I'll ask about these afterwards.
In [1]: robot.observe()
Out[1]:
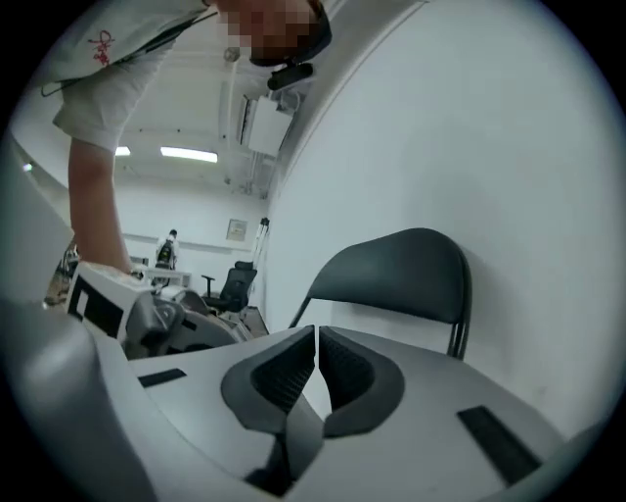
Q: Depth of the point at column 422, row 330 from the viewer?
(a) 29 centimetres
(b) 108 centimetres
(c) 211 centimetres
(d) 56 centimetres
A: a
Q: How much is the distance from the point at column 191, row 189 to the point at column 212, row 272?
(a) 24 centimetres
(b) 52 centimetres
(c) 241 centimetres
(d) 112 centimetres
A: c
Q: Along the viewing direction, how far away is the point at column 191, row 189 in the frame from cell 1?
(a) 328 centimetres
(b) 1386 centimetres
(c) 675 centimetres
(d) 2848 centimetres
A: a
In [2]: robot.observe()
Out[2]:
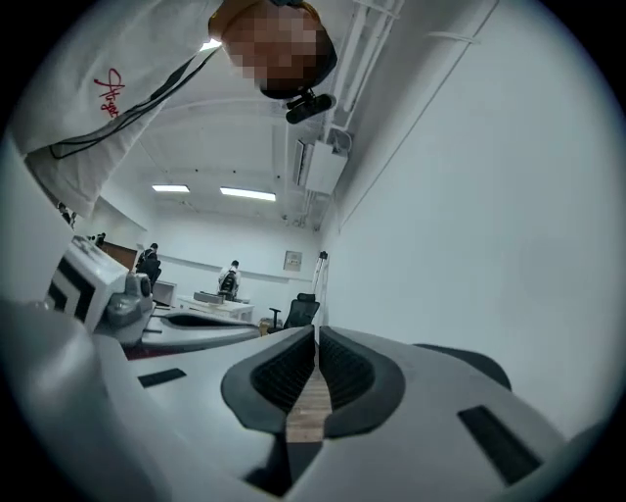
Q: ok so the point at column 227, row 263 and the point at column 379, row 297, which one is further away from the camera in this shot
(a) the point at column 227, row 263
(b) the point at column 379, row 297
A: a
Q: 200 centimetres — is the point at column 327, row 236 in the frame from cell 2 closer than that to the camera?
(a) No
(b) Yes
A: a
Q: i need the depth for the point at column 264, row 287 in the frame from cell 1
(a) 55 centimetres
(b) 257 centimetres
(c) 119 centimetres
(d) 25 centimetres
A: b
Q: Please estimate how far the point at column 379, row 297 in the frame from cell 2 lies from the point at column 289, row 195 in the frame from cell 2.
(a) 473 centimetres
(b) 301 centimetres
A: b
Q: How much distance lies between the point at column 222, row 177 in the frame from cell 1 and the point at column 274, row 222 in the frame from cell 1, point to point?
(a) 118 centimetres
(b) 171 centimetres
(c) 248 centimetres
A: c
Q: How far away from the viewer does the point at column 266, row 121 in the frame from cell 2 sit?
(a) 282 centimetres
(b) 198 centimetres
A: b
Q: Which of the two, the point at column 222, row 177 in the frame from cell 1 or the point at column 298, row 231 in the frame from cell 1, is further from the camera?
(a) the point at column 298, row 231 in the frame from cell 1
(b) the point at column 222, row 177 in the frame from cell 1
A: b
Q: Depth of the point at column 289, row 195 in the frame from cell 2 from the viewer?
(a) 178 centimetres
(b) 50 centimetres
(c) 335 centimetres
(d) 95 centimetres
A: c
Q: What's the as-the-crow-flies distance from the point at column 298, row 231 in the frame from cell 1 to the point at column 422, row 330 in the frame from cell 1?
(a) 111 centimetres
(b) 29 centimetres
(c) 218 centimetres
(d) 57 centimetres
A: a
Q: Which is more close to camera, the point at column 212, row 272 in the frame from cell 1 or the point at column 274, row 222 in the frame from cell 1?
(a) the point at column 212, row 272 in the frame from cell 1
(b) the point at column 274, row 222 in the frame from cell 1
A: b
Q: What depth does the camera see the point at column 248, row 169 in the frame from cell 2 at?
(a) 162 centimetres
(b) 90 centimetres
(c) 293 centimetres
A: c
